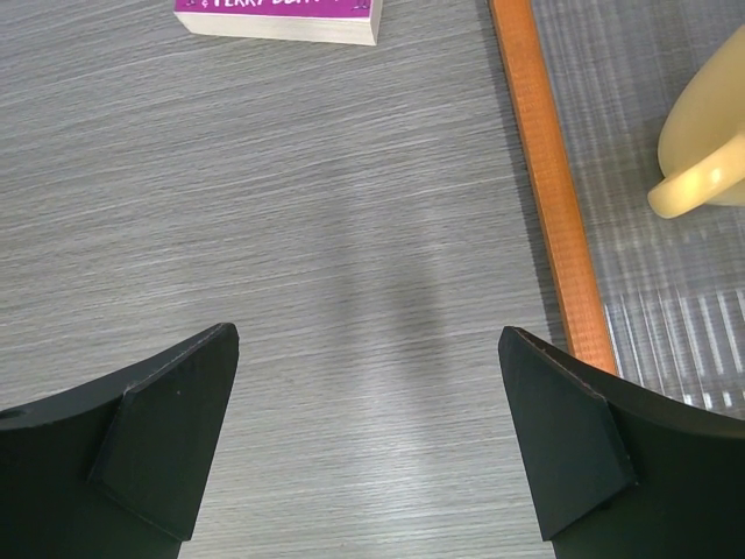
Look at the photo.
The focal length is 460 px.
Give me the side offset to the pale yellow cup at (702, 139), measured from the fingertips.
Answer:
Estimate: 145 millimeters right.
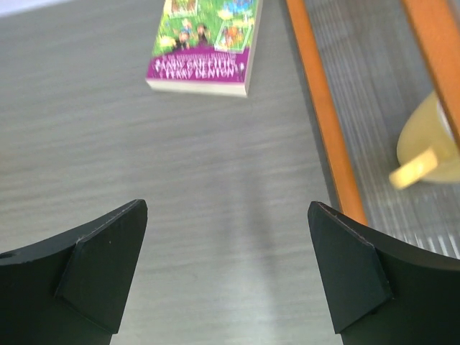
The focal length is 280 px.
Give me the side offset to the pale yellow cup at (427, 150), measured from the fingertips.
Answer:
Estimate: 145 millimeters right.
